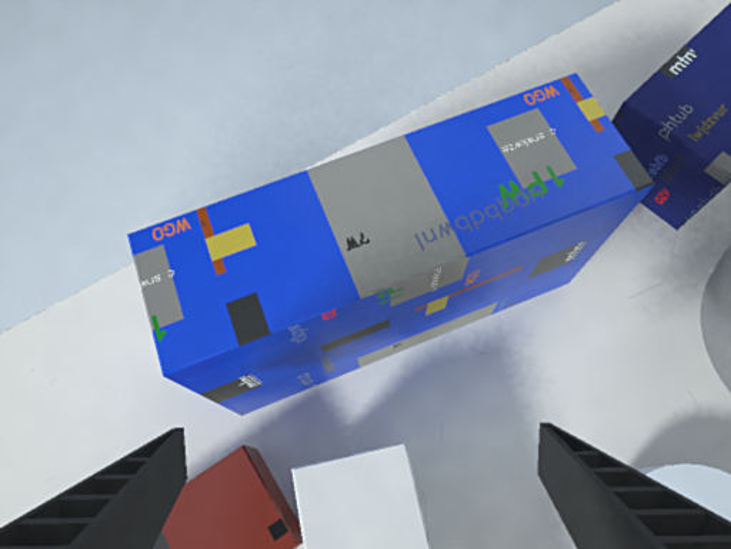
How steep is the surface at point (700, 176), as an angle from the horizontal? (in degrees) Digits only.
90

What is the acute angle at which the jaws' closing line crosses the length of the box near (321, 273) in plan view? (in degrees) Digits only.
21

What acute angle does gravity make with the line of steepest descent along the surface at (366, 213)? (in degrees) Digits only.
90

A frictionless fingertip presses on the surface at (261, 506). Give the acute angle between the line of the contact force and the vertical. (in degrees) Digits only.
0

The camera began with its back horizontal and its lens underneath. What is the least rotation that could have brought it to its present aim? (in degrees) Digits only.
22

